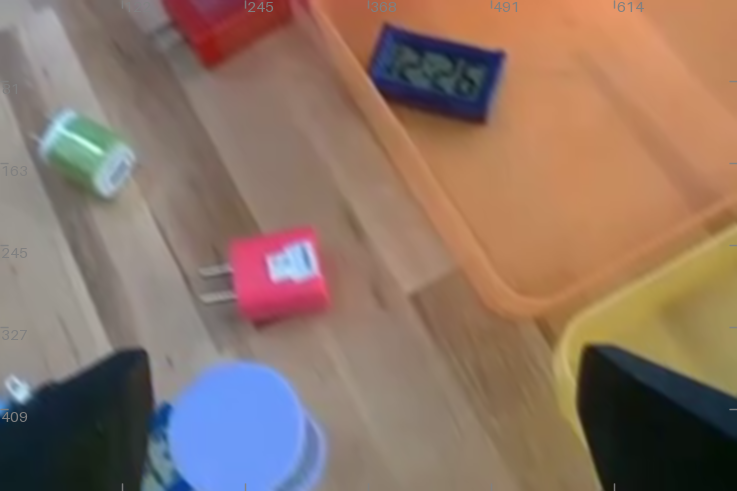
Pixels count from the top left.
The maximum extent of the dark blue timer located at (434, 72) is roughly 2.5 inches.
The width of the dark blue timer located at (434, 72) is 1.5 inches.
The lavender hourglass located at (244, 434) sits 9.3 inches from the camera.
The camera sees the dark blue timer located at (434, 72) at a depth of 14.5 inches.
